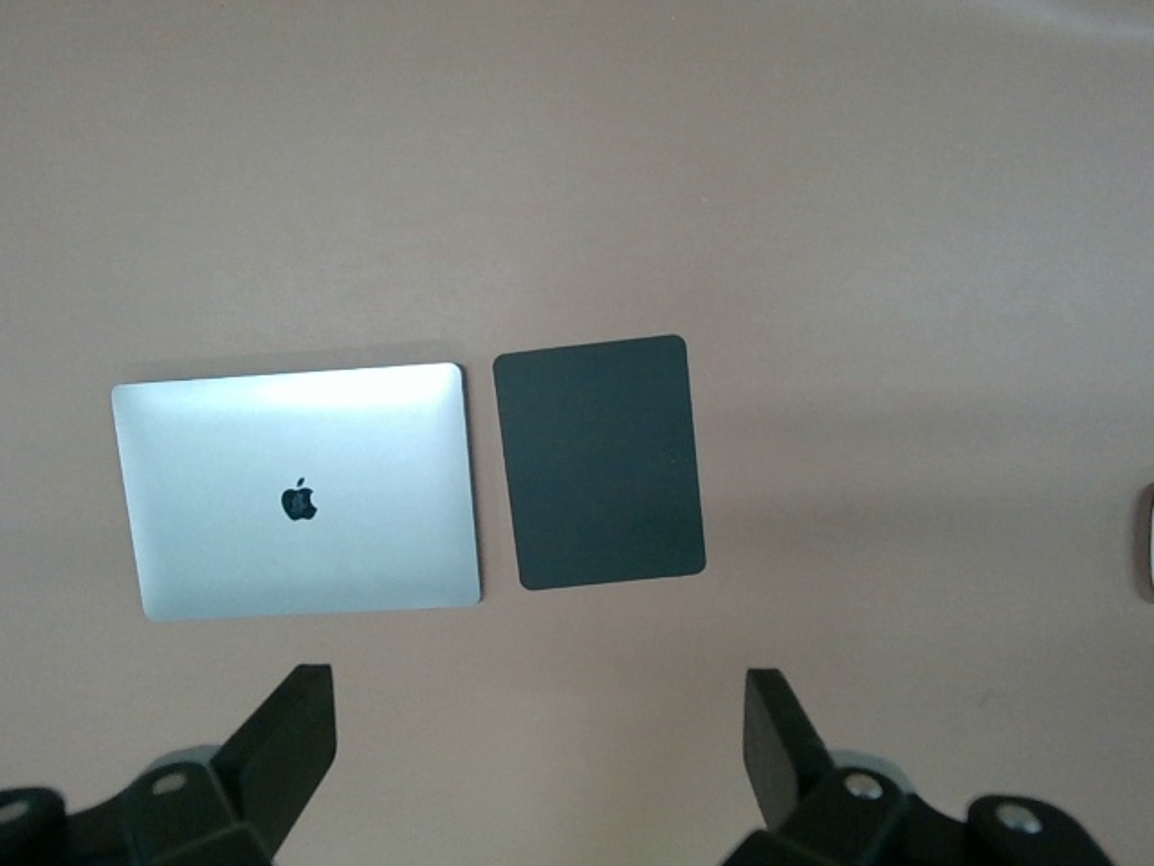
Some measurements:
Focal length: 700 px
| the silver laptop width across | 21 cm. |
| camera range to the silver laptop | 60 cm. |
| real length of the silver laptop | 30 cm. |
